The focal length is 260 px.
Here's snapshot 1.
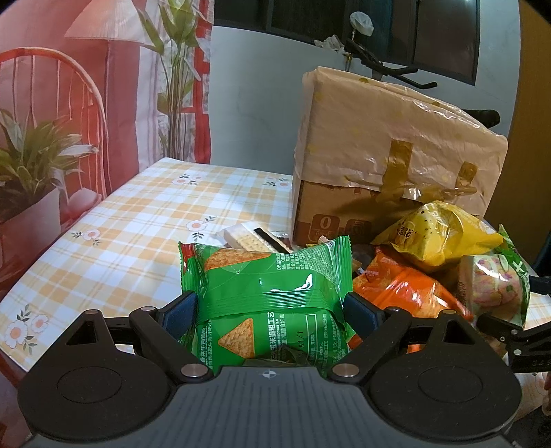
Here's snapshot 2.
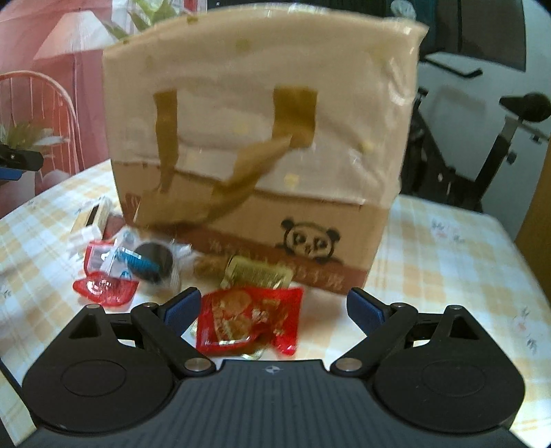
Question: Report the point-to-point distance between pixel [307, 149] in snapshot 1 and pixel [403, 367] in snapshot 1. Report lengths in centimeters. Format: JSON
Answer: {"result_cm": 25.5}

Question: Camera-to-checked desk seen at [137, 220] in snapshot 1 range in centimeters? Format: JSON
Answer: {"result_cm": 35.8}

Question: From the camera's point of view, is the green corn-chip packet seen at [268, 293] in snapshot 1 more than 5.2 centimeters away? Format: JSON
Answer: {"result": true}

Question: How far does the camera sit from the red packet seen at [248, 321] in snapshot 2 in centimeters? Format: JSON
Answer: {"result_cm": 16.0}

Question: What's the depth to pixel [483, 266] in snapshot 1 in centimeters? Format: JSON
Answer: {"result_cm": 16.7}

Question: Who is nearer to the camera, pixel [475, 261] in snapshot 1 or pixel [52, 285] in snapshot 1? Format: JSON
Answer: {"result": "pixel [475, 261] in snapshot 1"}

